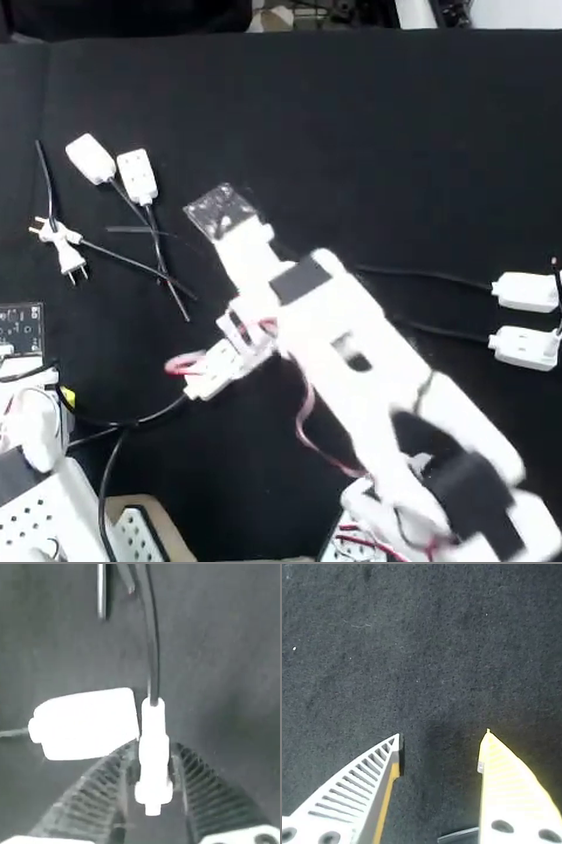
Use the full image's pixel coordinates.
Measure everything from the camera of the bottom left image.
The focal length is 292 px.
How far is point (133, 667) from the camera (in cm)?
16.2
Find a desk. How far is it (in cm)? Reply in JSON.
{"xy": [274, 657], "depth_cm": 16.0}
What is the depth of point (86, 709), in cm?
16.4
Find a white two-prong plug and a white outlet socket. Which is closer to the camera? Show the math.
White two-prong plug: at (152, 761), depth ~ 12.0 cm
White outlet socket: at (84, 723), depth ~ 16.5 cm
Comparison: 12.0 < 16.5
Closer: white two-prong plug
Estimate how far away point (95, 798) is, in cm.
9.4
